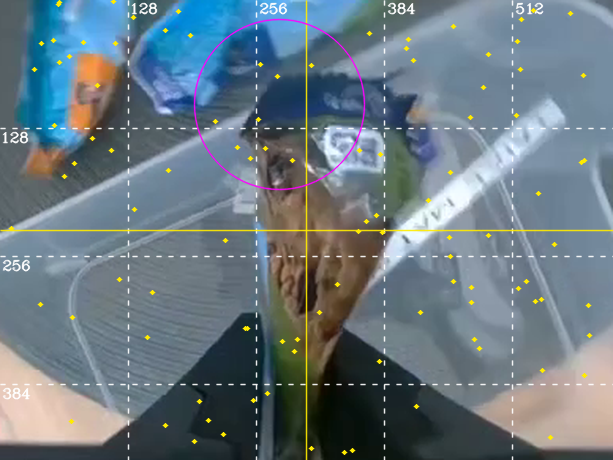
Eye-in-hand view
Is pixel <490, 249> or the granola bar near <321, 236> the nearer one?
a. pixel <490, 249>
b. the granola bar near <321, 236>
b
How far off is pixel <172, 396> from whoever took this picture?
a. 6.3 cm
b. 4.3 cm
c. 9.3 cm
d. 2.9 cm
a
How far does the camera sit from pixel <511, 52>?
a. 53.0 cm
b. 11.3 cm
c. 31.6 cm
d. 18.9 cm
d
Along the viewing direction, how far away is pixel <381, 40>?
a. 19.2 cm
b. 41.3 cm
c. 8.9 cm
a
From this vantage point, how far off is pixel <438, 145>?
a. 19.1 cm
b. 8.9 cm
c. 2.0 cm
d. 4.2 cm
a
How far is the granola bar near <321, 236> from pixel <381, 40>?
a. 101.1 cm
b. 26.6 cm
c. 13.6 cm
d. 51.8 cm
c
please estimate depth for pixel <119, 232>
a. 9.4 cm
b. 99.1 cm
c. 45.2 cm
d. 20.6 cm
d
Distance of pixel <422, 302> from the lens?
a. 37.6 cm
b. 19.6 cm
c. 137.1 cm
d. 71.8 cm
b
